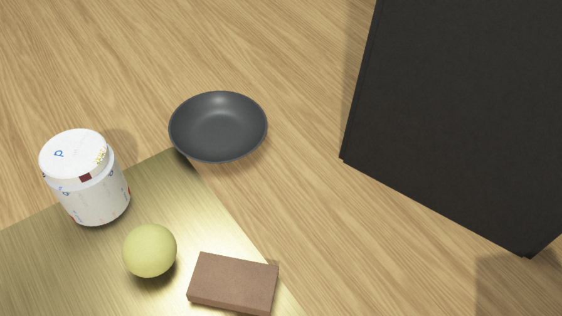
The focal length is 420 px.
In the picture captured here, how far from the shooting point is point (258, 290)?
17.00 inches

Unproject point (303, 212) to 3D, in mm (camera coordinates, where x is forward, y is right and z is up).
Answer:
(515, 28, -68)

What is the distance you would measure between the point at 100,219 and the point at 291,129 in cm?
27.6

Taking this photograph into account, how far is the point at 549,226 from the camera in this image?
1.433 ft

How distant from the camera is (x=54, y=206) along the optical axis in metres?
0.506

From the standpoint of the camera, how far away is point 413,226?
51.0 cm

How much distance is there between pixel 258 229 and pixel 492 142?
270 millimetres

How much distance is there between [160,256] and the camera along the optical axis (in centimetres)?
42.4

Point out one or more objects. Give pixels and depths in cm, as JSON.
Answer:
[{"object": "jar", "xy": [84, 176], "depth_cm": 42.2}, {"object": "ball", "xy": [149, 250], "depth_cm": 41.9}, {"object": "box", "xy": [233, 284], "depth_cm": 43.5}, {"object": "bowl", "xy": [217, 126], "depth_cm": 59.1}]

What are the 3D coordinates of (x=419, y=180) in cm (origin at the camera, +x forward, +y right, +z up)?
(50.3, 16.7, -2.7)

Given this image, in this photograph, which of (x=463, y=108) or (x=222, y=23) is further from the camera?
(x=222, y=23)

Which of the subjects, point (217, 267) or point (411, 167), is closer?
point (217, 267)

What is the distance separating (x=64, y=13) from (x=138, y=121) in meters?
0.316

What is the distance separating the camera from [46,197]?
1.685ft

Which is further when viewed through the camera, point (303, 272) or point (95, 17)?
point (95, 17)

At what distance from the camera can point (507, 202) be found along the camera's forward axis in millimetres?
448

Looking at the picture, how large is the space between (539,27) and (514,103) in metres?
0.073

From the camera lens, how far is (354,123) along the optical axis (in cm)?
50.5
